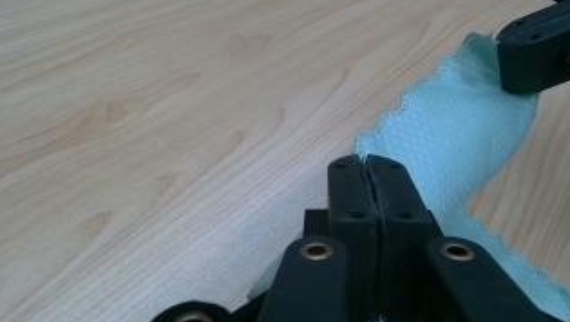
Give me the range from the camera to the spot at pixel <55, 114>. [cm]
Around 23.7 cm.

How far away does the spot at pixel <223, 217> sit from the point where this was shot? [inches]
Close to 8.0 in.

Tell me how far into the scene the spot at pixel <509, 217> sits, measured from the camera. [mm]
Somewhere near 217 mm.

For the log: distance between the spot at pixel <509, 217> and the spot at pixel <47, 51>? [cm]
~30.5 cm

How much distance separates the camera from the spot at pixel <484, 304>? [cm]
It's 5.4 cm away.

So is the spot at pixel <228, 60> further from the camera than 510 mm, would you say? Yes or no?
no

